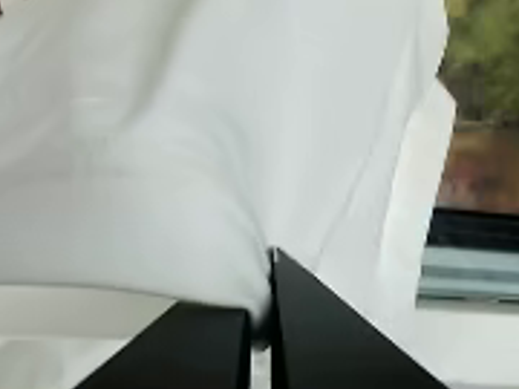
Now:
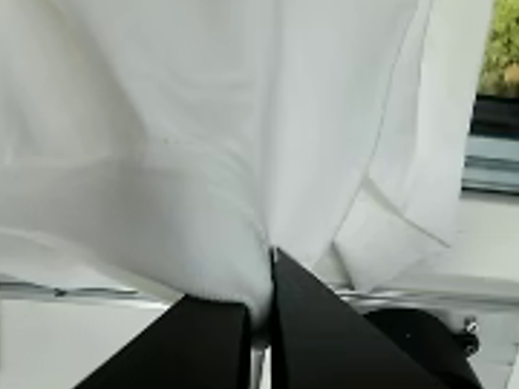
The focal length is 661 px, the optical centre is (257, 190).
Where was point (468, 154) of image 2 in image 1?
[419, 263]
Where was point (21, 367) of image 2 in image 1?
out of view
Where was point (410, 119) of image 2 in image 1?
[369, 235]
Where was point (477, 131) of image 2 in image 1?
[428, 241]
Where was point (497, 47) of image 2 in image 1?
[450, 164]
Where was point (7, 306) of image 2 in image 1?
out of view
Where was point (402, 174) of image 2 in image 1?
[358, 287]
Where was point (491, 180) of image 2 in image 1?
[440, 287]
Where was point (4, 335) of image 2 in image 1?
out of view
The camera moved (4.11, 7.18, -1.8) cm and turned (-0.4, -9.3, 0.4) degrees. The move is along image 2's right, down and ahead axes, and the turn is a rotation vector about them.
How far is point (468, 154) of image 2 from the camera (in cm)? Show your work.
Match in image 1: (419, 263)
Lens distortion: small
Corrected for the turn = (419, 263) rotated by (0.4, 9.3, -0.4) degrees = (539, 261)
Parallax in y = 261 - 154 = 107 px
Pixels from centre = 261 - 190 = 71 px
Depth = (focal length * move down - pixels from centre * move ahead) / parallax = (661 * 7.18 - 71 * (-1.8)) / 107 = (4745.98 - (-127.8)) / 107 = 4873.78 / 107 = 45.5 cm
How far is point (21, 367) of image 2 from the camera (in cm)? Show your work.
Match in image 1: out of view, so can't triangulate
Depth: about 49.4 cm
